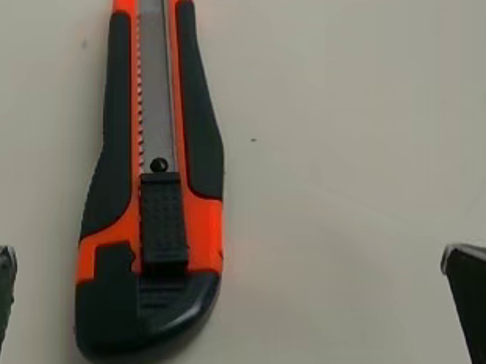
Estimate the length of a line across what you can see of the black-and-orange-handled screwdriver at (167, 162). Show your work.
Actual span: about 3.6 cm
Opposite edges: (100, 157), (223, 167)
Span in pixels = sqrt((223 - 100)^2 + (167 - 157)^2) = 123 px
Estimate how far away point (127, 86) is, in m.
0.19
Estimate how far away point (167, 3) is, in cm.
21.9
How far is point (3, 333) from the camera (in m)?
0.10
